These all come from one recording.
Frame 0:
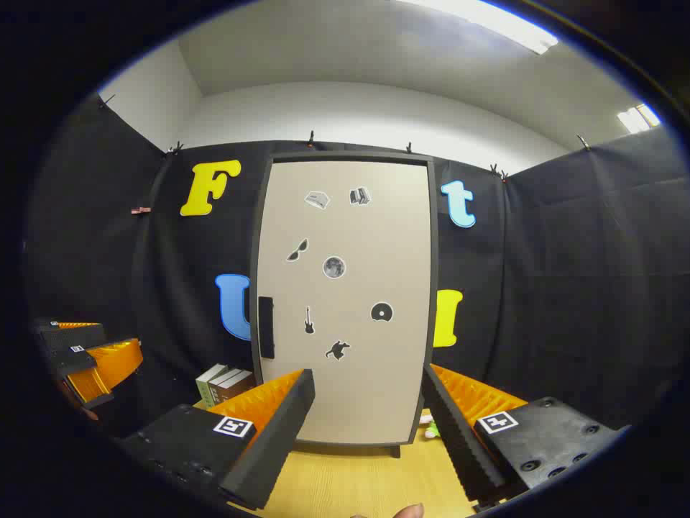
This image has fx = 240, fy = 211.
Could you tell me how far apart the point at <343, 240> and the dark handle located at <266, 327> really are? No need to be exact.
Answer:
Around 25 cm.
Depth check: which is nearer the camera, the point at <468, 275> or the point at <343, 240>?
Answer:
Going with the point at <343, 240>.
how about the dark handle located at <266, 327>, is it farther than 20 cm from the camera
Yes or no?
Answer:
yes
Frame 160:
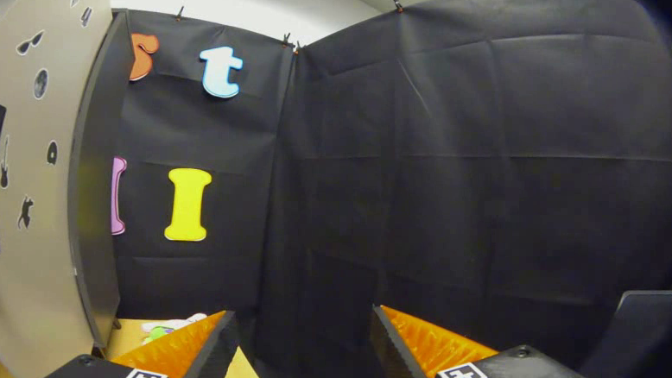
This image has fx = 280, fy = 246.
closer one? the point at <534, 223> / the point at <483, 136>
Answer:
The point at <534, 223> is closer.
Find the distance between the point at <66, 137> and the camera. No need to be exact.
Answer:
I'd say 28 cm.
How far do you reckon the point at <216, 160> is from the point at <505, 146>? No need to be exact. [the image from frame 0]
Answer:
approx 194 cm
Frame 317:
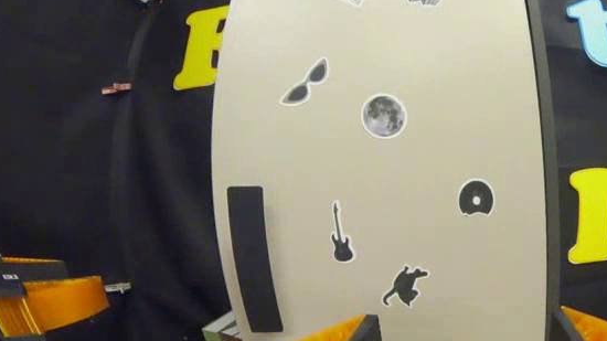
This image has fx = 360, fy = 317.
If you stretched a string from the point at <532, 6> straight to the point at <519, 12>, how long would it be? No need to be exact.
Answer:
~3 cm
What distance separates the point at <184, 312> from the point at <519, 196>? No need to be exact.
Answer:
My estimate is 79 cm.
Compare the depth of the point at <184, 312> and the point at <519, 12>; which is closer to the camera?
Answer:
That would be the point at <519, 12>.
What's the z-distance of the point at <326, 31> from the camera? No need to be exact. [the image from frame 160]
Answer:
The point at <326, 31> sits about 136 cm away.
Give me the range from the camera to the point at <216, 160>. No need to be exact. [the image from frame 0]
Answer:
Close to 90 cm.
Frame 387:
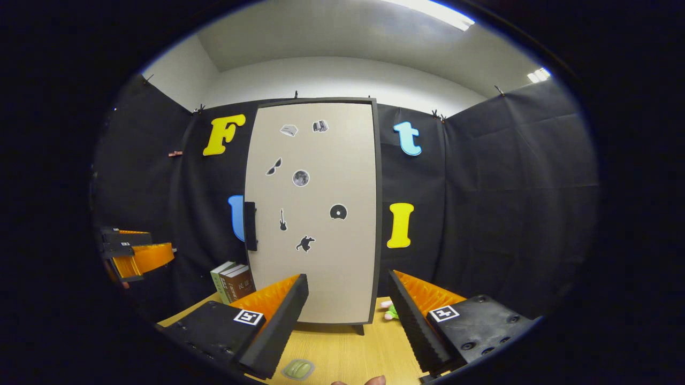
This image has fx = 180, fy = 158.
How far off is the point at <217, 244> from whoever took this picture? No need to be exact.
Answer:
It's roughly 74 cm from the lens.
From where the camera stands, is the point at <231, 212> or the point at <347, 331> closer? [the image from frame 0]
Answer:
The point at <347, 331> is nearer the lens.
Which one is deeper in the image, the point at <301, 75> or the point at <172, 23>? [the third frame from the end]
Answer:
It's the point at <301, 75>.
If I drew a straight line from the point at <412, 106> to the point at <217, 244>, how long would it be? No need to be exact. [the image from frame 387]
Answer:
178 cm
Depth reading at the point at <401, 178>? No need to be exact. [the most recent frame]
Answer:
The point at <401, 178> sits about 95 cm away.
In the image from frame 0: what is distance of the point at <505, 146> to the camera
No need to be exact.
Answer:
Close to 125 cm.
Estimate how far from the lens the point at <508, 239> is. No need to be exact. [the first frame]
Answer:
Its depth is about 86 cm.
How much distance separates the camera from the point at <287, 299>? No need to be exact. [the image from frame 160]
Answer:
About 107 cm from the camera.
